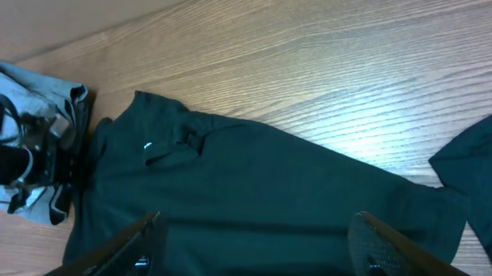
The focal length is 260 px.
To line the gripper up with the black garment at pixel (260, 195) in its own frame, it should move 0.4 cm right and 19.0 cm down.
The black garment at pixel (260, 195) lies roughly 31.7 cm from the fingertips.
